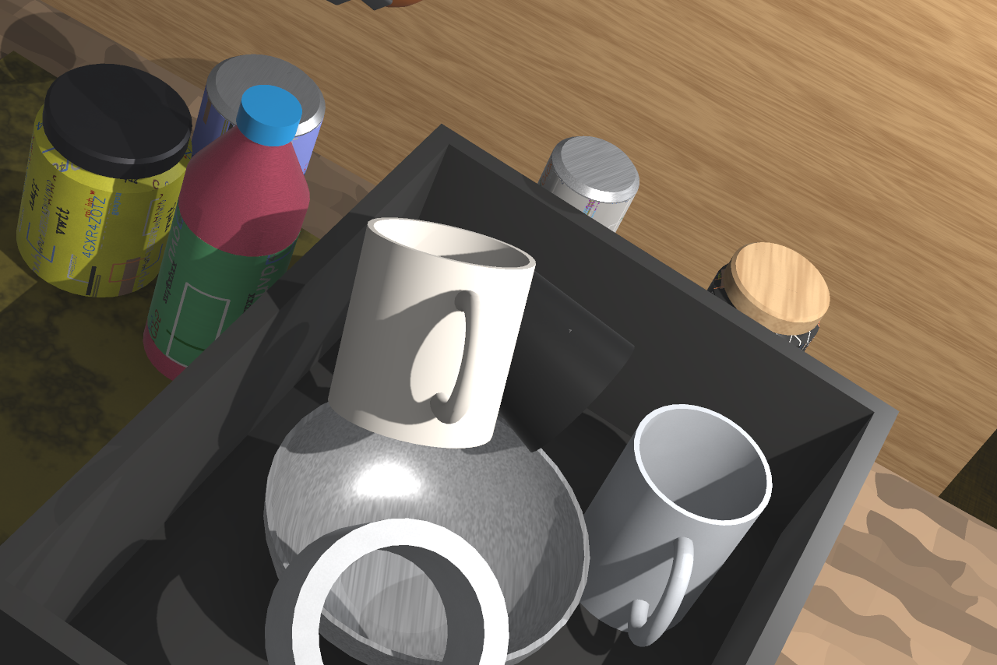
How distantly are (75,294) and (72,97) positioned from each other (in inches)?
4.61

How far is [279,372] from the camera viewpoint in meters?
0.89

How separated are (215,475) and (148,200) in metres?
0.15

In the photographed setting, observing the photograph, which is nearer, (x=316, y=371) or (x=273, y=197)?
(x=273, y=197)

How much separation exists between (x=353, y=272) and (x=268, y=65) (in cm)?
12.7

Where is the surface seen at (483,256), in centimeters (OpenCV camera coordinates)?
(-0.8, -3.8, 83.6)

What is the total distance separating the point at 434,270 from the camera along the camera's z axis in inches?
29.98

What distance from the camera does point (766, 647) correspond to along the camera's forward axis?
0.78 meters

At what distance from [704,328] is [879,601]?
0.658 feet

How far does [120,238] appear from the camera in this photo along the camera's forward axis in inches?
35.61

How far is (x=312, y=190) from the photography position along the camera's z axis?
1058 millimetres

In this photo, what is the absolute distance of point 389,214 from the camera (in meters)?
0.91

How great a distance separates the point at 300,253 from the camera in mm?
1017

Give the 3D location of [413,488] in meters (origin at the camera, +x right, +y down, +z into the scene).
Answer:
(-0.046, 0.085, 0.910)

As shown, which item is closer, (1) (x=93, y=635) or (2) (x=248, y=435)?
(1) (x=93, y=635)

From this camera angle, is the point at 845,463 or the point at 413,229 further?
the point at 845,463

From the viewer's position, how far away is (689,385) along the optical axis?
95.8 cm
